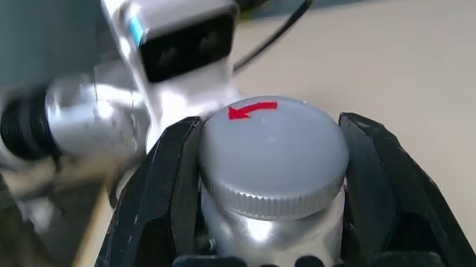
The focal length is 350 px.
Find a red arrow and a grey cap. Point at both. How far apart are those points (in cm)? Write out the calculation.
Red arrow: pixel (249, 109), depth ≈ 12.7 cm
Grey cap: pixel (274, 150), depth ≈ 10.9 cm
Difference across the image ≈ 1.5 cm
Depth difference = 12.7 - 10.9 = 1.8 cm
Total distance = sqrt(difference across the image^2 + depth difference^2) = sqrt(1.5^2 + 1.8^2) = 2.3 cm
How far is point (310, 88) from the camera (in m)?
0.47
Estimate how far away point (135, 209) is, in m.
0.08
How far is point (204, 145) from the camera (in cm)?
11.4
